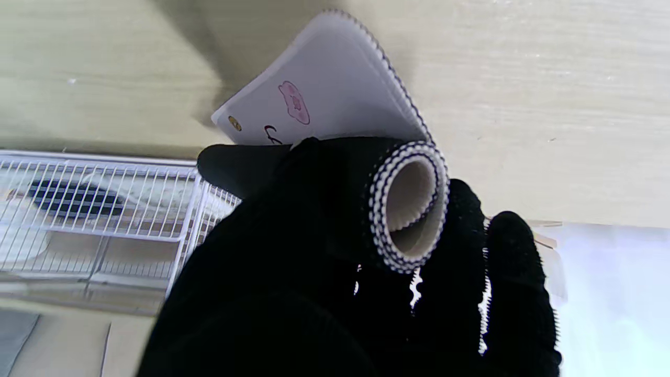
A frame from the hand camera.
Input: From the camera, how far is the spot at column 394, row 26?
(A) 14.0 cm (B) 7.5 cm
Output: A
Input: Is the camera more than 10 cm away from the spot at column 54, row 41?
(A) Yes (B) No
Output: A
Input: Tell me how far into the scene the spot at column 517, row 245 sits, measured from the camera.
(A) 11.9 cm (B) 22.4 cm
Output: A
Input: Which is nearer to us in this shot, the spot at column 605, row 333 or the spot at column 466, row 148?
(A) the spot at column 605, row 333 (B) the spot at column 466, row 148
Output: B
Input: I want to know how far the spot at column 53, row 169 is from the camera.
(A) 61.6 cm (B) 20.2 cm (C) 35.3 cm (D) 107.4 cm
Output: C
